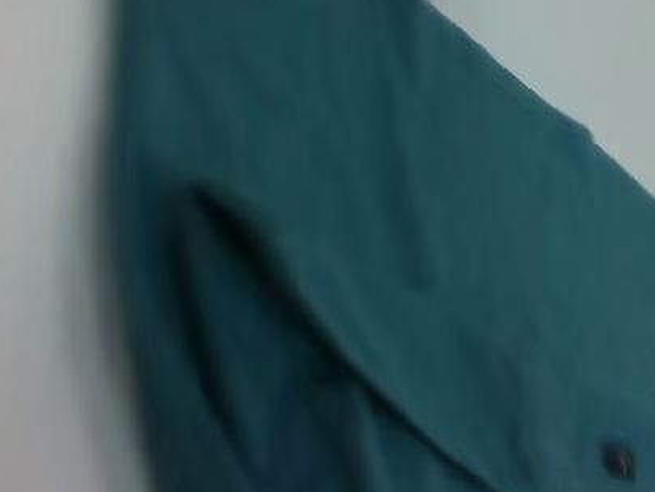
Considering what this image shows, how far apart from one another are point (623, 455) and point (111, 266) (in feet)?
0.90

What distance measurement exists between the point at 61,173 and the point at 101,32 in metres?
0.06

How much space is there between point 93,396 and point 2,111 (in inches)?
3.11

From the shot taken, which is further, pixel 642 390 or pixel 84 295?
pixel 642 390

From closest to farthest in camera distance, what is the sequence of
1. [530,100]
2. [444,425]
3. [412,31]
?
[444,425] < [412,31] < [530,100]

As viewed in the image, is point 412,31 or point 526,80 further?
point 526,80

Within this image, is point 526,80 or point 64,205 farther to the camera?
point 526,80

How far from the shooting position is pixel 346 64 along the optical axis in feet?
1.36

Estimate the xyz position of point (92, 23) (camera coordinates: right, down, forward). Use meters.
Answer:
(-0.072, -0.068, 0.298)

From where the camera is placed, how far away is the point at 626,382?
489 mm

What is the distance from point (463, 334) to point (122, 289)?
16.0cm

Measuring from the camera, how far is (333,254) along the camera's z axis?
0.34 m

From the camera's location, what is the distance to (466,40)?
0.53 meters

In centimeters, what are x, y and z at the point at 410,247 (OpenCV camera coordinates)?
(3.3, 0.1, 38.3)

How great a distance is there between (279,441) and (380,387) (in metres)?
0.05

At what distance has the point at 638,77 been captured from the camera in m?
0.81

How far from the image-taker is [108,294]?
0.26m

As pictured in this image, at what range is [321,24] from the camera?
16.23 inches

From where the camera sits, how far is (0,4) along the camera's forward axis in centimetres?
27.1

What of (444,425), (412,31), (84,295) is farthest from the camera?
(412,31)

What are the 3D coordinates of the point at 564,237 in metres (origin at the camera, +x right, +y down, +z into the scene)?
(0.125, -0.004, 0.519)

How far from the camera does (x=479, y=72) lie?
1.733 ft

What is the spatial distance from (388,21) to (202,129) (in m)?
0.17
